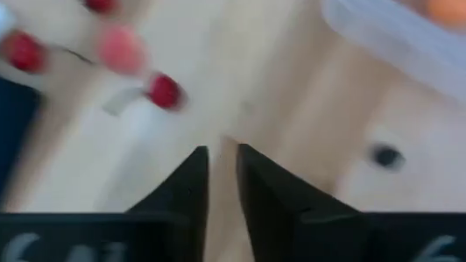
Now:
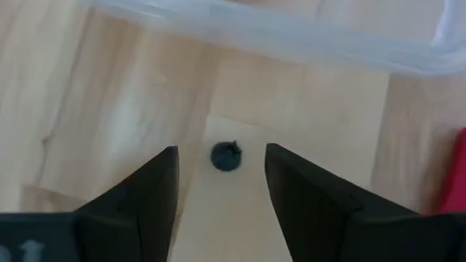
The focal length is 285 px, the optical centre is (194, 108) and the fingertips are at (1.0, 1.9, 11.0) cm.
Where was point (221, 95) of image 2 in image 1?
[387, 111]
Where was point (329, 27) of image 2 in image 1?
out of view
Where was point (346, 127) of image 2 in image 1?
out of view
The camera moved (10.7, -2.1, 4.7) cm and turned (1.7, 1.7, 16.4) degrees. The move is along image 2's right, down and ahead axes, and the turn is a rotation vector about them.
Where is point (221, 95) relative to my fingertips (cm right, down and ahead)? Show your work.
Match in image 1: (387, 111)
Lens distortion: small
Without the rotation = (387, 111) rotated by (-1.7, -1.7, -16.4) degrees = (369, 67)
Parallax in x = 369 - 221 = 148 px
Pixels from centre = 369 - 194 = 175 px
Depth = (focal length * move right - pixels from centre * move ahead) / parallax = (285 * 10.7 - 175 * 4.7) / 148 = (3049.5 - 822.5) / 148 = 2227 / 148 = 15.0 cm
Right of the camera = (x - centre x) * depth / focal length = (221 - 194) * 15.0 / 285 = 1.4 cm
Down from the camera = (y - centre y) * depth / focal length = (95 - 108) * 15.0 / 285 = -0.7 cm
Offset = (right, down, depth) - fingertips = (1.4, -0.7, 15.0) - (1.0, 1.9, 11.0) = (0.4, -2.6, 4.0) cm
Between the fingers? no
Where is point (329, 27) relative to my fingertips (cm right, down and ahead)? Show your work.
Match in image 1: out of view, so can't triangulate
Estimated depth ≈ 15.1 cm
Right of the camera = (x - centre x) * depth / focal length = (329 - 194) * 15.1 / 285 = 7.2 cm
Down from the camera = (y - centre y) * depth / focal length = (27 - 108) * 15.1 / 285 = -4.3 cm
Offset = (right, down, depth) - fingertips = (7.2, -4.3, 15.1) - (1.0, 1.9, 11.0) = (6.2, -6.2, 4.1) cm
Between the fingers? no
